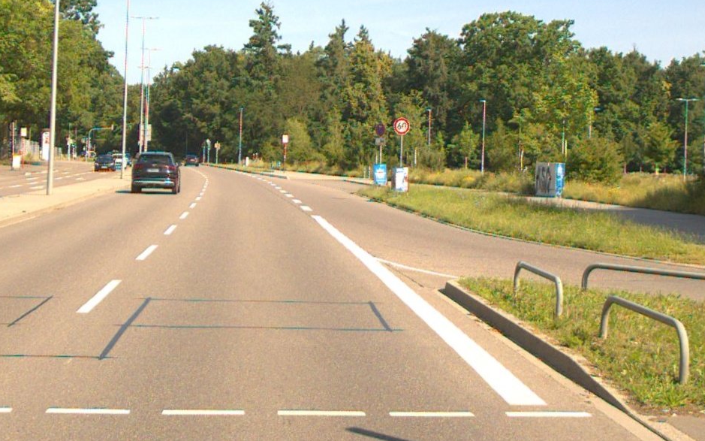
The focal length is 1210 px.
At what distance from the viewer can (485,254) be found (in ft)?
68.4

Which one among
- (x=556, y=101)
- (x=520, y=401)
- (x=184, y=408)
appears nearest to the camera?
(x=184, y=408)

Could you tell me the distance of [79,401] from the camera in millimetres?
7658

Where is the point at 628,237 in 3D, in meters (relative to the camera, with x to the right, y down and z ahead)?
(5.42, 0.31, 24.26)

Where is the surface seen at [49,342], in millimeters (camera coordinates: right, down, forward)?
(-2500, 965, 9950)

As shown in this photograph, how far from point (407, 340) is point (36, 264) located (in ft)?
25.5

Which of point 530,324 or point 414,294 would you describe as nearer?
point 530,324

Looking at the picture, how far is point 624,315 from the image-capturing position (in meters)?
11.4

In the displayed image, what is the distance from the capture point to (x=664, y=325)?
1068 cm

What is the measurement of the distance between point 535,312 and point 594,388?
2.99 meters

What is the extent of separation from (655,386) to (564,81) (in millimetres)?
48899

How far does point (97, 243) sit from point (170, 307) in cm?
884

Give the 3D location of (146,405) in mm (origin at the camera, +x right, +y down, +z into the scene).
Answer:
(-1298, 1103, 7603)

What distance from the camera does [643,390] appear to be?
814cm

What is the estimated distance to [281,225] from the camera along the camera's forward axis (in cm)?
2728

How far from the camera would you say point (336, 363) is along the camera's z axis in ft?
30.6

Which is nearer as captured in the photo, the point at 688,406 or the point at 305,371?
the point at 688,406

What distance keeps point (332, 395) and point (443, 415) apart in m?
0.84

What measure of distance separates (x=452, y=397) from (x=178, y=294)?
6079 mm

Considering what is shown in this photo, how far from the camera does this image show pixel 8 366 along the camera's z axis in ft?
28.9

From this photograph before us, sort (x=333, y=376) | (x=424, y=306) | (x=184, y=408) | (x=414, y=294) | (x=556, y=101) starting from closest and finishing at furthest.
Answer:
1. (x=184, y=408)
2. (x=333, y=376)
3. (x=424, y=306)
4. (x=414, y=294)
5. (x=556, y=101)

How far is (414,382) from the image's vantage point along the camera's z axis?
8596 millimetres
